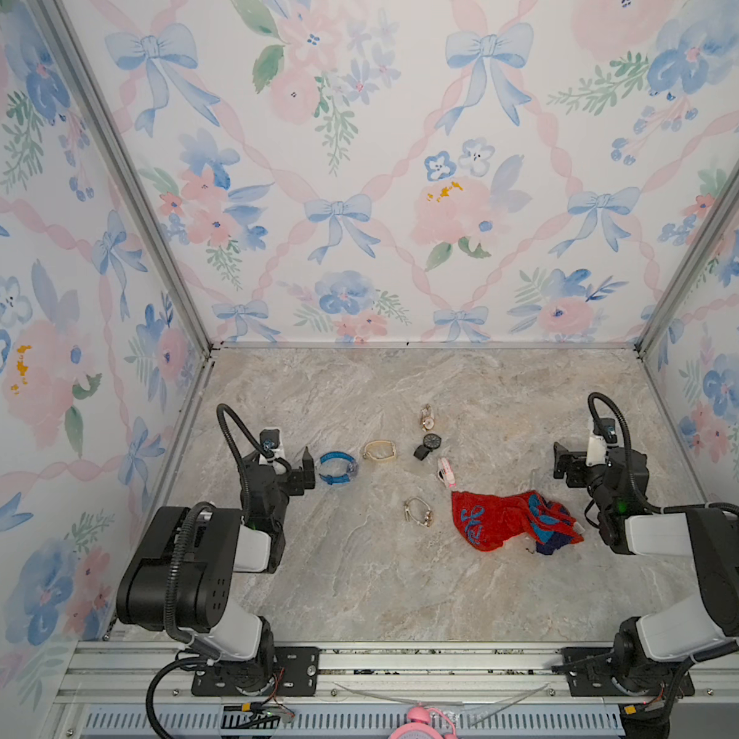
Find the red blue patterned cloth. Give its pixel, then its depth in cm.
(490, 521), 90.8 cm
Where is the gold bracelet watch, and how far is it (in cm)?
(417, 509), 93.7 cm
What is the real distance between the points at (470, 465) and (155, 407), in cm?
73.1
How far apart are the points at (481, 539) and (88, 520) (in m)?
0.706
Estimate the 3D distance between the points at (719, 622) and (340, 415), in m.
0.796
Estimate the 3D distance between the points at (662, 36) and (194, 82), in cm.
79.1
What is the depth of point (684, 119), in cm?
84.3
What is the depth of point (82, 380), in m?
0.784
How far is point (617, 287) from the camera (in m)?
1.135
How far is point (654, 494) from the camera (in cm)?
97.0
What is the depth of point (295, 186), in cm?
94.5
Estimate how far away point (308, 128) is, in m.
0.861
